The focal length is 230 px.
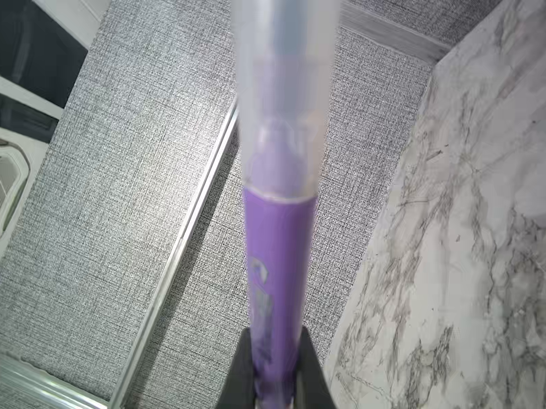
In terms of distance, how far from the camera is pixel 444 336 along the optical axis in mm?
285

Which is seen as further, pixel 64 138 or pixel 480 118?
pixel 64 138

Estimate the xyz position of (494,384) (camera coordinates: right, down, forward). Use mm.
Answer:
(211, 161, 216)

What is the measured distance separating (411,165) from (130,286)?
793 mm

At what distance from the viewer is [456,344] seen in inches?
10.49

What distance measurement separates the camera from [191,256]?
2.144 feet

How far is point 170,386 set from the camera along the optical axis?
633mm

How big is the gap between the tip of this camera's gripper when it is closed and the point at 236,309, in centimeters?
60.7

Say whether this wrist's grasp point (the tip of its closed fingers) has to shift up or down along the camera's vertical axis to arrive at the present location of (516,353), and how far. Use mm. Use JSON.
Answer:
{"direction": "down", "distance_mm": 77}

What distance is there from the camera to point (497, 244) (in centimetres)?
26.7

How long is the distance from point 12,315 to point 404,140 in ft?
3.900

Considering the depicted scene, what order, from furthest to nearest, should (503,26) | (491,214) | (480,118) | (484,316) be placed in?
1. (503,26)
2. (480,118)
3. (491,214)
4. (484,316)

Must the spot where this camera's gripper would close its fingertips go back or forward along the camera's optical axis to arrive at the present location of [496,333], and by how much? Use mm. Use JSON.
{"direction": "forward", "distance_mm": 137}

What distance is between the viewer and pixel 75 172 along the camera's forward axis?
0.671 metres

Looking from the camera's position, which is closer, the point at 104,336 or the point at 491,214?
the point at 491,214

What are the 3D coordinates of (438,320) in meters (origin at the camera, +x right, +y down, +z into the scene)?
(0.218, 0.143, 0.302)

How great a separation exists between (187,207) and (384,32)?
28.85 inches

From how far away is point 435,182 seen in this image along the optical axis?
41.9 centimetres

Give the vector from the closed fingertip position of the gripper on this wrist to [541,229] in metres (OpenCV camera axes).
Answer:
(0.268, -0.029, 0.135)

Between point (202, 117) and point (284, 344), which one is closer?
point (284, 344)

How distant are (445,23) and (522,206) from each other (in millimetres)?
552

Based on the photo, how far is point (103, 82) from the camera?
0.687 metres

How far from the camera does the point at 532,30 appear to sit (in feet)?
1.116

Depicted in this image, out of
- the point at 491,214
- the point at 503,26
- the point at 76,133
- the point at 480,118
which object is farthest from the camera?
the point at 76,133

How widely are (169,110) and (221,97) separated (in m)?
0.161

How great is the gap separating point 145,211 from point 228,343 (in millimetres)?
427

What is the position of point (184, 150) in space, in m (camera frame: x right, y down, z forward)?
(-0.259, -0.147, 0.671)
